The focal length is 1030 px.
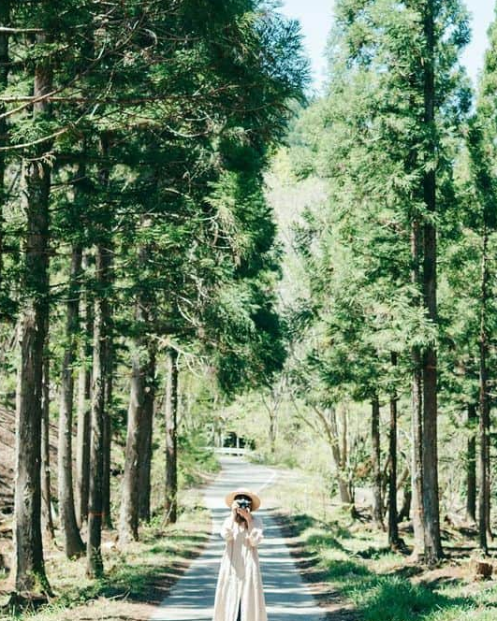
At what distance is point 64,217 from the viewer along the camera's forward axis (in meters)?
16.7

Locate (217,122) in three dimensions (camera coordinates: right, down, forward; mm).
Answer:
(-490, -2983, 16158)

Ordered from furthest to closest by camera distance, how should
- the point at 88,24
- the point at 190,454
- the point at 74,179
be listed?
1. the point at 190,454
2. the point at 74,179
3. the point at 88,24

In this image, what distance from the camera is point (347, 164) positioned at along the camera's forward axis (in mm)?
24199

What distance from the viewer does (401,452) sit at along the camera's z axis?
51.2m

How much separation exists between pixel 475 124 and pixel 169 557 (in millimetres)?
13144

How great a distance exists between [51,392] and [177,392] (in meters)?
10.0

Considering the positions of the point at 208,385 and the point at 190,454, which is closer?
the point at 208,385

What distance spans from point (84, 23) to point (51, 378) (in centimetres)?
1712

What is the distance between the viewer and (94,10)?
13.4 m

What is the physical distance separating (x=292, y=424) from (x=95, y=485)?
1490 inches

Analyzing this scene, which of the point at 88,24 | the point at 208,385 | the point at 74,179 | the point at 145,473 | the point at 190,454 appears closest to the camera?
the point at 88,24

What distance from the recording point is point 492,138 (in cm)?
3008

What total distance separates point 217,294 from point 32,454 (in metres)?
5.52

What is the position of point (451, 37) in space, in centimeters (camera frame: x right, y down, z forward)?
(467, -628, 2360)

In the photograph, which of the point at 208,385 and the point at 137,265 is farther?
the point at 208,385

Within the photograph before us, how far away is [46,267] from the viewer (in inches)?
631

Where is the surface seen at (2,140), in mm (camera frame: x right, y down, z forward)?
(-3622, -2500, 14974)

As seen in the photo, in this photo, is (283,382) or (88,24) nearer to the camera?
(88,24)

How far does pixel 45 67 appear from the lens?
14.1 metres

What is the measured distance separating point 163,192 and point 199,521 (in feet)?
84.1

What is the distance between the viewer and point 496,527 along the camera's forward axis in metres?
53.6

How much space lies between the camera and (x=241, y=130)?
1626 centimetres
